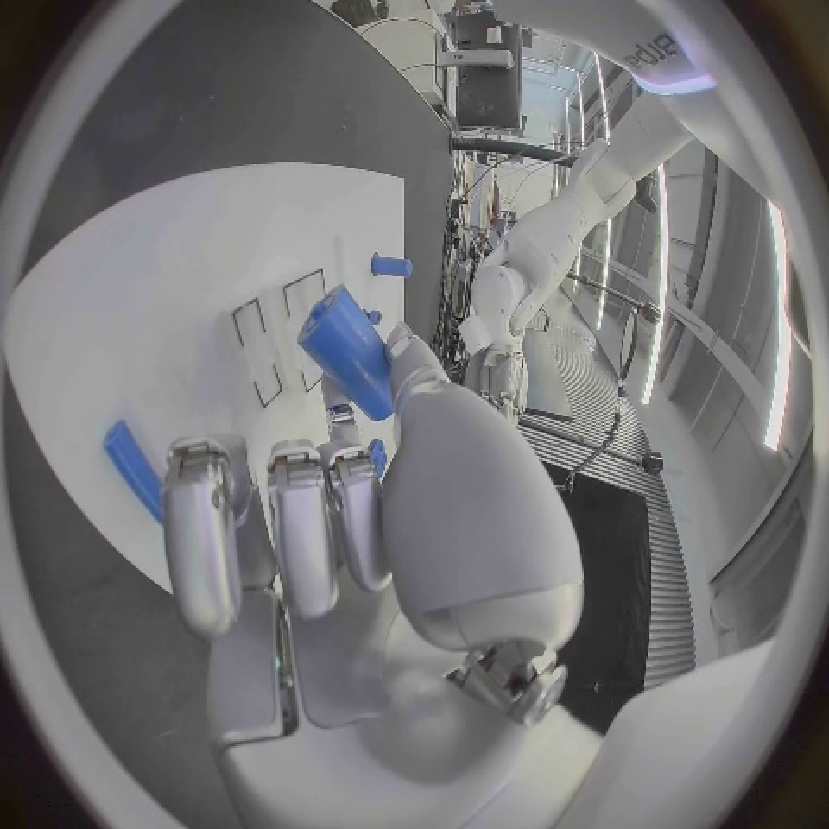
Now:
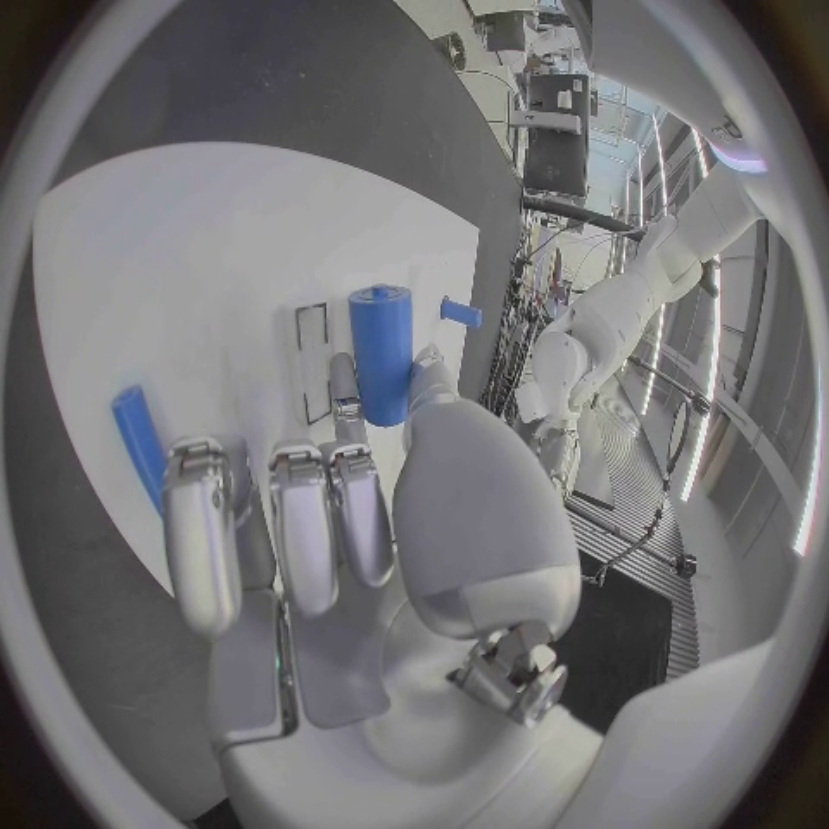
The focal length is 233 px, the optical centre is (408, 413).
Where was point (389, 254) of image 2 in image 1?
[314, 232]
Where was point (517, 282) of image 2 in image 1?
[454, 223]
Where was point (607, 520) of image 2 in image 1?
[568, 431]
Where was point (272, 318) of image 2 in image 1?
[217, 324]
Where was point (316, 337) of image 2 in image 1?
[256, 330]
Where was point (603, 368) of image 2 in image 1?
[539, 292]
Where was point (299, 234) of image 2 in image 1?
[228, 242]
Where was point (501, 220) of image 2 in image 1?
[429, 166]
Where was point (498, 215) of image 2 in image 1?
[424, 162]
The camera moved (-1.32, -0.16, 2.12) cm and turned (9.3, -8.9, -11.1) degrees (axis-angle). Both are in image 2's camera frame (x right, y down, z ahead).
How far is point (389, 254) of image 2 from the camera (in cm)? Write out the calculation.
Match in image 1: (314, 232)
Lens distortion: too large to triangulate
Depth by eye ≈ 16.2 cm
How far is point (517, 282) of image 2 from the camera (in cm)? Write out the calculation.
Match in image 1: (454, 223)
Lens distortion: too large to triangulate
Depth by eye ≈ 53.9 cm
